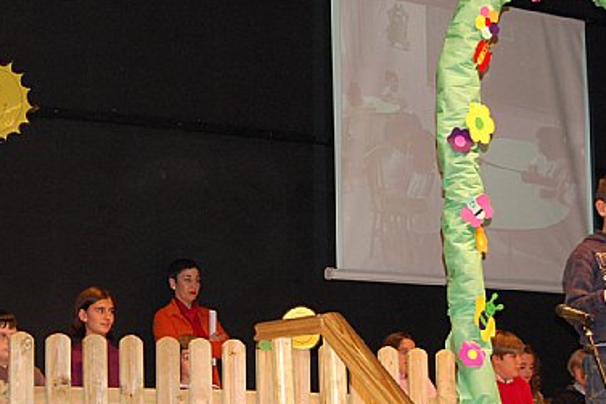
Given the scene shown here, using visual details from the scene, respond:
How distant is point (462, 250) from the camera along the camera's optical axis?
622 cm

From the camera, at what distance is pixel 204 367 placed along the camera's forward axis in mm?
5886

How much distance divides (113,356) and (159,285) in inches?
39.2

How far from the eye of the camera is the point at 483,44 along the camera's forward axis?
6.39m

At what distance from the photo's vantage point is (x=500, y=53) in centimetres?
979

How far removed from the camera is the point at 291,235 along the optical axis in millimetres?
8802

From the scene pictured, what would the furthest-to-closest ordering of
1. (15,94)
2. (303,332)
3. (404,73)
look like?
(404,73), (15,94), (303,332)

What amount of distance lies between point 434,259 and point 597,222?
1614mm

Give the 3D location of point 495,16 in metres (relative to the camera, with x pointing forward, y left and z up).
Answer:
(6.44, -0.89, 0.86)

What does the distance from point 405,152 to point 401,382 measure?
261cm

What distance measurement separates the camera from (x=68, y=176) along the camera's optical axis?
8.03 metres

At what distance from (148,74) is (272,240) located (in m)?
1.31

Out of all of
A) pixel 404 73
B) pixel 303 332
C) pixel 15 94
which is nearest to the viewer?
pixel 303 332

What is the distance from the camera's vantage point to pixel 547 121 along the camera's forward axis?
996 centimetres

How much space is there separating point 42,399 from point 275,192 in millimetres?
3381

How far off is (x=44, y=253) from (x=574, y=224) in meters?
4.03

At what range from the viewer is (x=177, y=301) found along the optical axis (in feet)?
25.7

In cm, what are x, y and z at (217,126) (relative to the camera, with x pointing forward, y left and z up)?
(864, 54, 48)

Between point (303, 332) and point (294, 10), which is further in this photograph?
point (294, 10)

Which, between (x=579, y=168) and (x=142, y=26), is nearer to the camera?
(x=142, y=26)

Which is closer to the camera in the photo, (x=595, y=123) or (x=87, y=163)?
(x=87, y=163)

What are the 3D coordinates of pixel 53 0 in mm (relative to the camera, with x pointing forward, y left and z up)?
(8109, 1476, 1191)

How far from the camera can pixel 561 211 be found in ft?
32.5
